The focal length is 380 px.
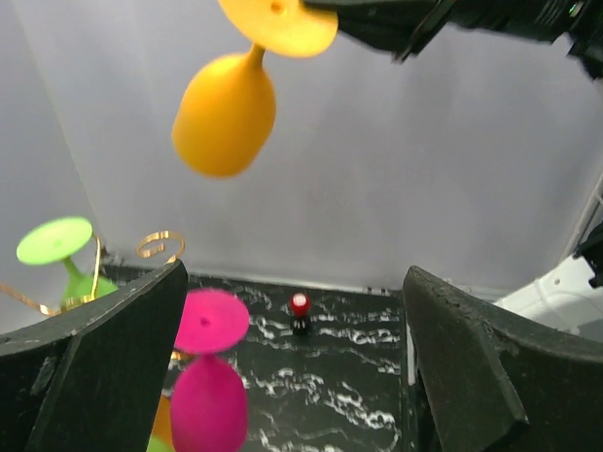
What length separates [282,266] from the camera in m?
0.872

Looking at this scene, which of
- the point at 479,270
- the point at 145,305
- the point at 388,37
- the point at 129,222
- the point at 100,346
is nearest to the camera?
the point at 100,346

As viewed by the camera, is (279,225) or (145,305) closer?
(145,305)

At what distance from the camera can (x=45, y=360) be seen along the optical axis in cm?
6.7

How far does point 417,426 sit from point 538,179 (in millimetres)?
452

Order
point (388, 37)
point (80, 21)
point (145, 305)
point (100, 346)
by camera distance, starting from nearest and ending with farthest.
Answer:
point (100, 346), point (145, 305), point (388, 37), point (80, 21)

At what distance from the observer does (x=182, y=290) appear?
145 mm

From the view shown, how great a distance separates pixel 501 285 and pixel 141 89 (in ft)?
2.646

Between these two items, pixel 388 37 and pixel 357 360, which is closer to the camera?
pixel 388 37

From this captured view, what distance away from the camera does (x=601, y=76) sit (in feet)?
0.981

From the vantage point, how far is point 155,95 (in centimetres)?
68.4

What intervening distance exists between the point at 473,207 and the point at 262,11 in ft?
1.966

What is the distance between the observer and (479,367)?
8.7 centimetres

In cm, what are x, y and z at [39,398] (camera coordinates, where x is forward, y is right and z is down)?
(6.6, -4.6, 3.0)

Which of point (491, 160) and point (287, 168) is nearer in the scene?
point (491, 160)

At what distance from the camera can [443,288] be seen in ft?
0.378

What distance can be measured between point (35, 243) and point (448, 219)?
0.651m

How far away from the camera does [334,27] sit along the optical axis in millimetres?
231

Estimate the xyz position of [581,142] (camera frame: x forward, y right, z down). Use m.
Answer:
(0.604, 0.445, -0.133)

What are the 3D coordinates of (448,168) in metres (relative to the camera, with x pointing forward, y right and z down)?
(0.664, 0.257, -0.100)

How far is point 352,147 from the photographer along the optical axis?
0.670m

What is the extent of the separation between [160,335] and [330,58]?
557 mm

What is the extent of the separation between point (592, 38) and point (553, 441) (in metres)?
0.314
